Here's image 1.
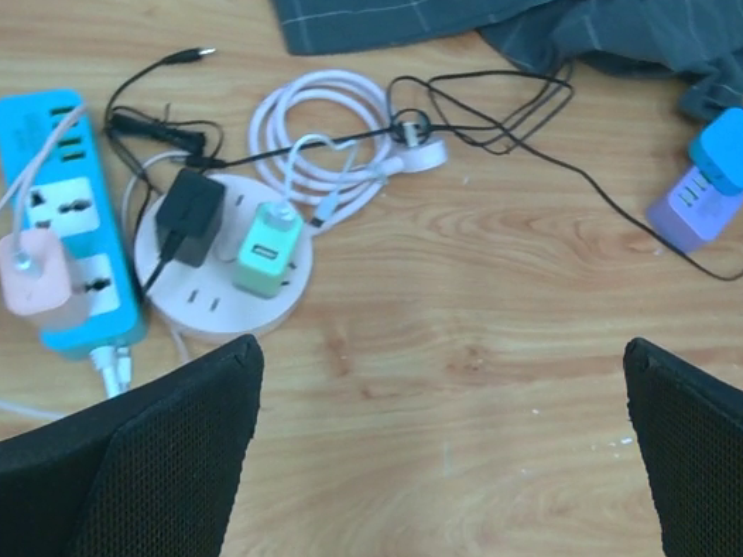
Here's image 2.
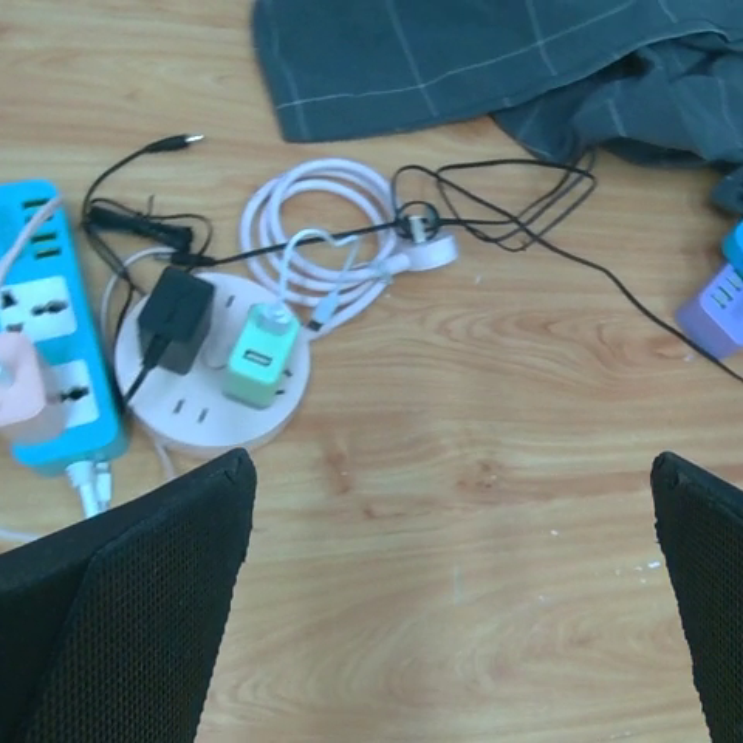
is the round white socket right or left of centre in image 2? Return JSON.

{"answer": "left"}

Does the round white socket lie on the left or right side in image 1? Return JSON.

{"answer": "left"}

